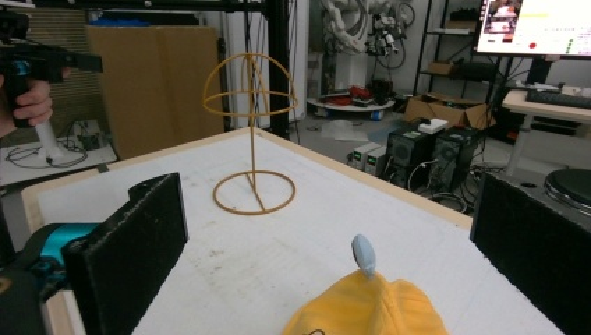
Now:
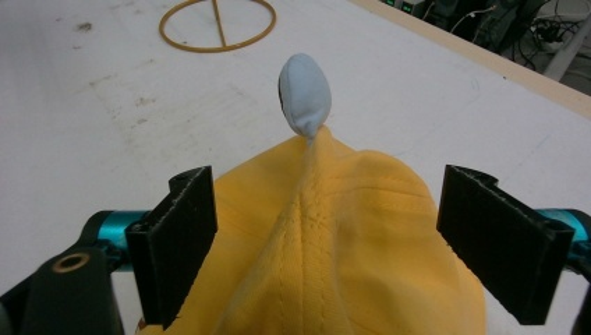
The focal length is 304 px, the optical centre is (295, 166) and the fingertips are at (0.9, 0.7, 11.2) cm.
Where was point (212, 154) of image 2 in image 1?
[275, 290]
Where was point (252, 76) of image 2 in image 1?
[289, 231]
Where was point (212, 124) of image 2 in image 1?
[269, 268]
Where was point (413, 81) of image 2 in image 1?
[399, 231]
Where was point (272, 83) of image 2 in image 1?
[304, 236]
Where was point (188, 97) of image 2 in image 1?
[247, 248]
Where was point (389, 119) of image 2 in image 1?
[389, 258]
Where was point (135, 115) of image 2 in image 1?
[212, 263]
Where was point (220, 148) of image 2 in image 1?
[280, 285]
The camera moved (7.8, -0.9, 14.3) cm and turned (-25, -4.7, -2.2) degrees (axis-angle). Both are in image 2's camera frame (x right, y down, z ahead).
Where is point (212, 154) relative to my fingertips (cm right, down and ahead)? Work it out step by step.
In image 1: (275, 290)
Lens distortion: small
Corrected for the turn = (275, 290) rotated by (25, 4.7, 2.2) degrees = (299, 151)
Shift in x = 299 - 212 = 87 px
Pixels from centre = 299 - 295 = 4 px
Depth = (focal length · move right - pixels from centre · move ahead) / shift = (304 · 7.8 - 4 · 14.3) / 87 = (2371.2 - 57.2) / 87 = 2314 / 87 = 26.6 cm
Right of the camera = (x - centre x) · depth / focal length = (212 - 295) · 26.6 / 304 = -7.3 cm
Down from the camera = (y - centre y) · depth / focal length = (154 - 166) · 26.6 / 304 = -1.1 cm
From the fingertips = (right, down, depth) - fingertips = (-7.3, -1.1, 26.6) - (0.9, 0.7, 11.2) = (-8.2, -1.8, 15.4) cm
If I closed now, would that point be between the fingertips? no
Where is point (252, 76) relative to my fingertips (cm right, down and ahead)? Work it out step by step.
In image 1: (289, 231)
Lens distortion: small
Corrected for the turn = (289, 231) rotated by (25, 4.7, 2.2) degrees = (314, 96)
Shift in x = 314 - 252 = 62 px
Pixels from centre = 314 - 295 = 19 px
Depth = (focal length · move right - pixels from centre · move ahead) / shift = (304 · 7.8 - 19 · 14.3) / 62 = (2371.2 - 271.7) / 62 = 2099.5 / 62 = 33.9 cm
Right of the camera = (x - centre x) · depth / focal length = (252 - 295) · 33.9 / 304 = -4.8 cm
Down from the camera = (y - centre y) · depth / focal length = (76 - 166) · 33.9 / 304 = -10.0 cm
From the fingertips = (right, down, depth) - fingertips = (-4.8, -10.0, 33.9) - (0.9, 0.7, 11.2) = (-5.7, -10.7, 22.7) cm
If I closed now, would that point be between the fingertips? no
